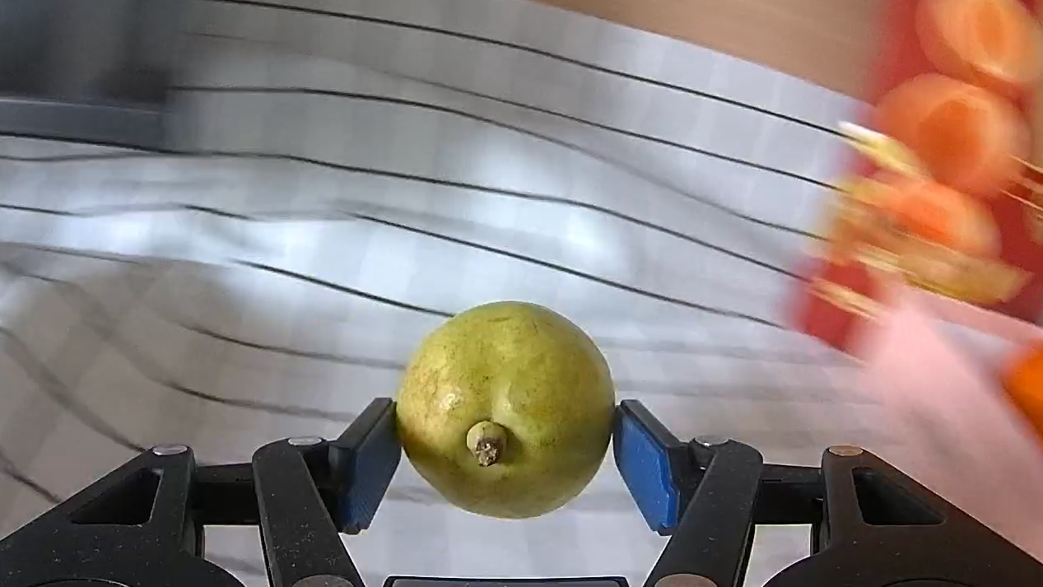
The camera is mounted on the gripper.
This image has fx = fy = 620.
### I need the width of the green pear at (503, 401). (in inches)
The real-world width of the green pear at (503, 401) is close to 1.9in.

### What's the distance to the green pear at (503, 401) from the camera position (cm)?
From the lens, the green pear at (503, 401) is about 12.7cm away.

